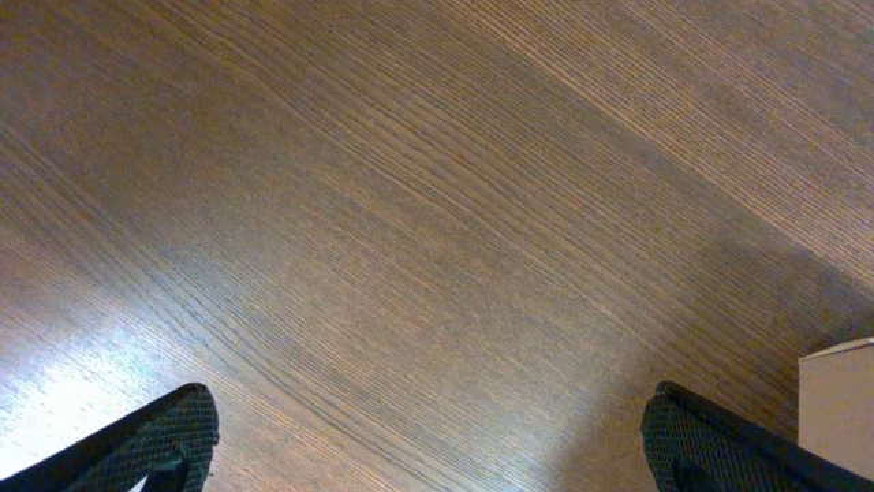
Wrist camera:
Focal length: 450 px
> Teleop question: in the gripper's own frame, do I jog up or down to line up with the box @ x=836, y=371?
down
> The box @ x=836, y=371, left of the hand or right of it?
right
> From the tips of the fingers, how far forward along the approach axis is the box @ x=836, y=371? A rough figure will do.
~5 inches
